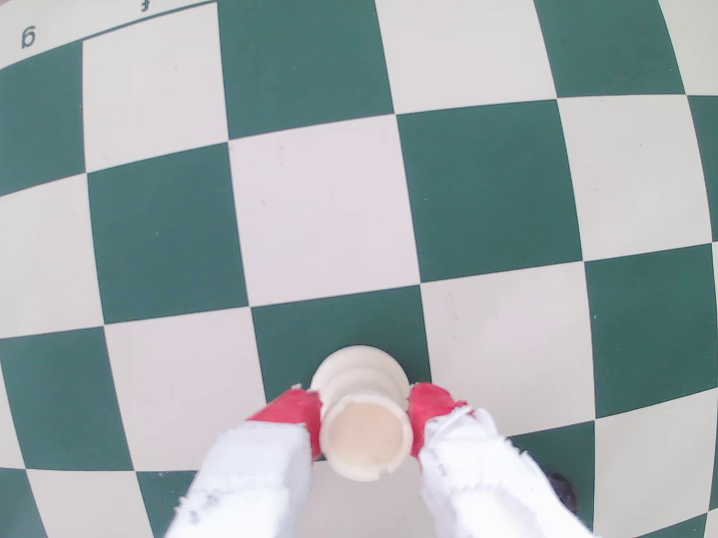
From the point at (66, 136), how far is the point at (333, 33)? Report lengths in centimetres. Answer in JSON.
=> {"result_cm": 7.1}
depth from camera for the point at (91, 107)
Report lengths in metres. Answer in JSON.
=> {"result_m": 0.136}
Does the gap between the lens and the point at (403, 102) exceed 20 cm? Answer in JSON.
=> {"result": false}
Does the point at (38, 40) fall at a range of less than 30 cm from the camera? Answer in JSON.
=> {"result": true}
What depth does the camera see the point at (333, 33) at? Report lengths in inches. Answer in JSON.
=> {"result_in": 5.2}
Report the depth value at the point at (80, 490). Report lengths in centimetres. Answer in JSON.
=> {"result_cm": 14.0}
